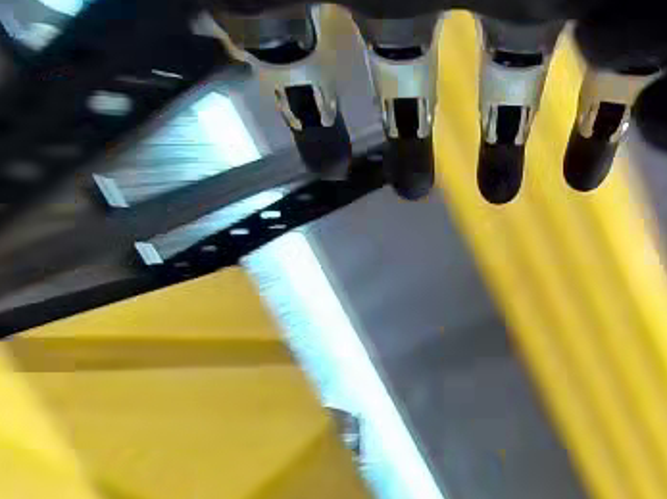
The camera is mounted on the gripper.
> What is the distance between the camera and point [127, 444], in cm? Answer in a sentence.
Measured from the camera, point [127, 444] is 62.0 cm away.
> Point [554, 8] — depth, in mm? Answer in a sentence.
The estimated depth of point [554, 8] from the camera is 65 mm.
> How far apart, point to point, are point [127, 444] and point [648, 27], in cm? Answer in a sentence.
In the real scene, point [127, 444] and point [648, 27] are separated by 64.2 cm, point to point.
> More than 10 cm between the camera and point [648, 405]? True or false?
True
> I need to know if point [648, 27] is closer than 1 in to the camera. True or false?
False
